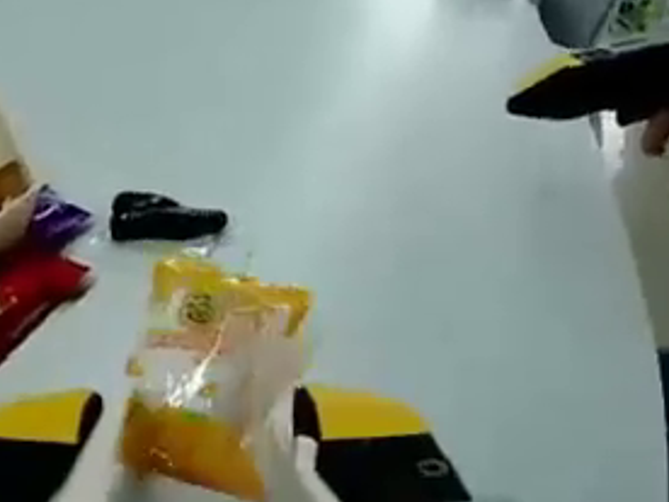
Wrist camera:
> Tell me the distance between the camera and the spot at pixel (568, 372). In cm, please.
18.7
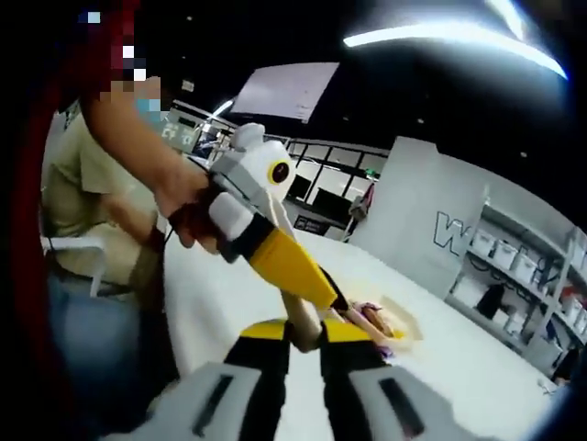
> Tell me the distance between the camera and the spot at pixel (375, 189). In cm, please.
273.0
